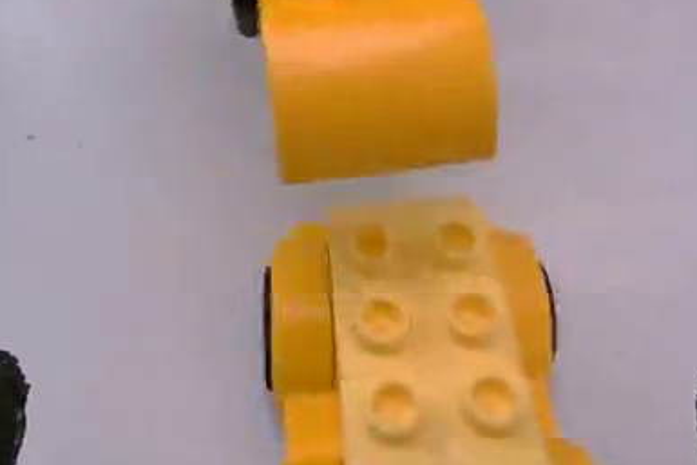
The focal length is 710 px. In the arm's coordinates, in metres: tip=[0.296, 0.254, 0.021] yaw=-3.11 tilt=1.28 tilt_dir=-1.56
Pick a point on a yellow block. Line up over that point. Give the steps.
Yellow block: pixel (382, 73)
Where the gripper would land: (359, 452)
Offset right in the image: about 0.000 m
Offset up in the image: about 0.030 m
Image right, in the arm's axes = (cos(yaw), sin(yaw)) = (cos(-3.11), sin(-3.11)) = (-1.000, -0.032)
Image up, in the arm's axes = (-sin(yaw), cos(yaw)) = (0.032, -1.000)
Move = offset right * image right + offset up * image up = 0.000 * (-1.000, -0.032) + 0.030 * (0.032, -1.000) = (0.001, -0.030) m
Goal = tip + move = (0.296, 0.254) + (0.001, -0.030) = (0.297, 0.224) m
Distance to move = sqrt(0.001^2 + (-0.030)^2) = 0.030 m
Lined up to begin with (within 0.02 m)? 0.030 >= 0.02, so no
